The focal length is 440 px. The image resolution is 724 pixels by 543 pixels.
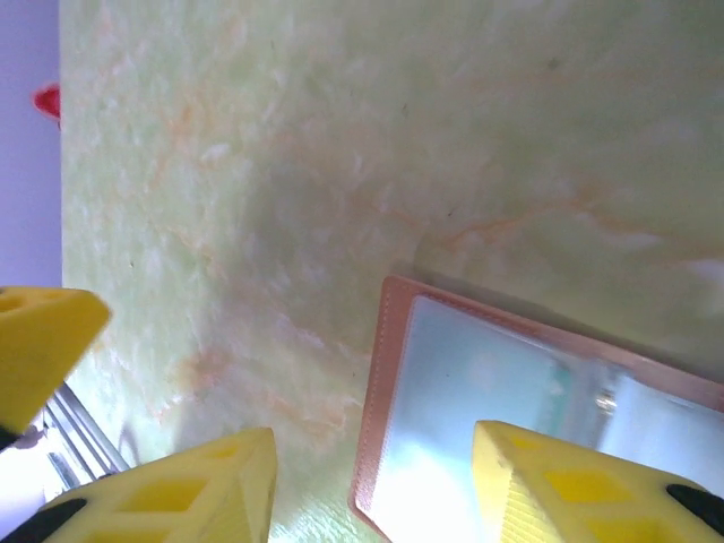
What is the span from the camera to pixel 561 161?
12.7cm

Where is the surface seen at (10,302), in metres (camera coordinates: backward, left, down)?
(-0.162, 0.132, 0.011)

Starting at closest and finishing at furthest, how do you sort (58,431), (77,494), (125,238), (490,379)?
(77,494)
(490,379)
(125,238)
(58,431)

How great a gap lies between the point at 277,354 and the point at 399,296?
8.6 centimetres

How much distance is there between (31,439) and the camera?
1.825 ft

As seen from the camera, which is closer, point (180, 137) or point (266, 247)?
point (266, 247)

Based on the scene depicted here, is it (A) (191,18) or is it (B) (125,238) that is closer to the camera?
(A) (191,18)

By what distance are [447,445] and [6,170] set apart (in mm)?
550

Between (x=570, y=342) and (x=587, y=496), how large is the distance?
61 millimetres

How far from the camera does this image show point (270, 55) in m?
0.210

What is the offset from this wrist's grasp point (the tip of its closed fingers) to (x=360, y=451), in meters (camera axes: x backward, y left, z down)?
(-0.096, 0.004, 0.041)

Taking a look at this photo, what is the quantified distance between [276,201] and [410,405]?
0.115 m

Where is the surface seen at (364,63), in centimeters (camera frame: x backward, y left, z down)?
(-17.3, 0.0, -8.2)

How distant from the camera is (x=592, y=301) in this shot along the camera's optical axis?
0.407 ft

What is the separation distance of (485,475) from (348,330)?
10.9cm

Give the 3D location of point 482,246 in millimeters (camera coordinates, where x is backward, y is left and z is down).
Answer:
(-145, -39, -9)

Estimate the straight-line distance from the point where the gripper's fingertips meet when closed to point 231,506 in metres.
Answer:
0.034

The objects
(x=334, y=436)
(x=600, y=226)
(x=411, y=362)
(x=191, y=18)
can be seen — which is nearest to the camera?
(x=600, y=226)

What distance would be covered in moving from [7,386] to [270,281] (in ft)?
0.365

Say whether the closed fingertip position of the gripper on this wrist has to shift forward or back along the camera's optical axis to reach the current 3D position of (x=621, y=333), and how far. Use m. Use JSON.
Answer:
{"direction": "forward", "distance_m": 0.027}

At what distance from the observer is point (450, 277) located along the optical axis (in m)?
0.154

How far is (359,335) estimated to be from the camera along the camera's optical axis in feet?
0.606

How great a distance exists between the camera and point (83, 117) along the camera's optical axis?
39.2 centimetres

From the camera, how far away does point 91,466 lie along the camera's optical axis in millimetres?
451

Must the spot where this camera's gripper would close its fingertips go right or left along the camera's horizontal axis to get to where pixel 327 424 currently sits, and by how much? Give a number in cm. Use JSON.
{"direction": "left", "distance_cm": 1.9}

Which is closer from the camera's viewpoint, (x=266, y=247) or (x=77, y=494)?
(x=77, y=494)

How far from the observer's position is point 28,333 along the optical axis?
0.159m
